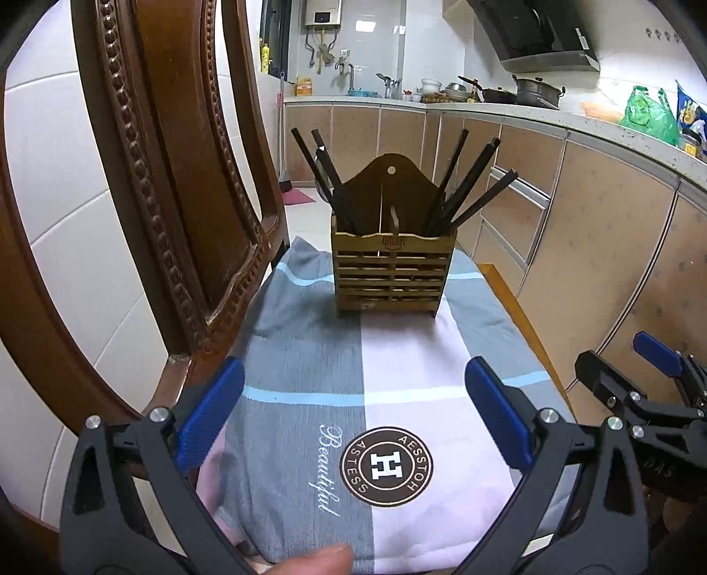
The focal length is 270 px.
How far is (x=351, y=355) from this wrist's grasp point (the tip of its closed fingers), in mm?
187

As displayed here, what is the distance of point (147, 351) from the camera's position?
0.566 meters

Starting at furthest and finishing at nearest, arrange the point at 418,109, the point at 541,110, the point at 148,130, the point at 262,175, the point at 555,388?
the point at 418,109, the point at 541,110, the point at 262,175, the point at 555,388, the point at 148,130

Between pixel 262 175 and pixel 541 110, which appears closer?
pixel 262 175

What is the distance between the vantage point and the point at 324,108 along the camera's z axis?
5.925ft

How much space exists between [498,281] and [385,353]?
0.269m

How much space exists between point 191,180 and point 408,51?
239.5 centimetres

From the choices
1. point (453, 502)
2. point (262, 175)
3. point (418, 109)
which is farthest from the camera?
point (418, 109)

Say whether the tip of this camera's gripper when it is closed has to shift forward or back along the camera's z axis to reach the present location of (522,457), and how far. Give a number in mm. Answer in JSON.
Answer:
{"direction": "back", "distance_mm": 79}

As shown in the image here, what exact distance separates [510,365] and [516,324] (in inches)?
3.73

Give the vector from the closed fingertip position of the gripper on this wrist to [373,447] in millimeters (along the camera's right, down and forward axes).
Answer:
(18, 118, 86)

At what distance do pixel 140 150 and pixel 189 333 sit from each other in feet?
0.461

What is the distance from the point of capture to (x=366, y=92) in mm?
1813

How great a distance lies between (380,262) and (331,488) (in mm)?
240

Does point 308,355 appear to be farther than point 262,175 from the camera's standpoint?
No

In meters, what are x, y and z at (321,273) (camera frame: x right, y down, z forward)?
(-0.053, -0.013, 0.441)

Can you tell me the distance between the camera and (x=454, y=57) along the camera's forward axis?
1608 millimetres

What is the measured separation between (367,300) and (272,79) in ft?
5.882

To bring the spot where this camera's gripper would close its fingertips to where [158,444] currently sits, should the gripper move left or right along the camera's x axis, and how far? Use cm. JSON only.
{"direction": "left", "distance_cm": 5.3}

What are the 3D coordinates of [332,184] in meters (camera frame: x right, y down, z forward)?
(-0.026, -0.114, 0.304)

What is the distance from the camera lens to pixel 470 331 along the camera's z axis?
1.089ft

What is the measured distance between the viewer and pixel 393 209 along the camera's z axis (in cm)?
31.8

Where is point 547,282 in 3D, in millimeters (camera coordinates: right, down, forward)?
(588, 3, 675)

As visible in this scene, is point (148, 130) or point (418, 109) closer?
point (148, 130)

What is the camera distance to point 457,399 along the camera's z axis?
0.254 metres

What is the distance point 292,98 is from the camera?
173.9cm

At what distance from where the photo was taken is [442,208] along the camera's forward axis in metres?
0.291
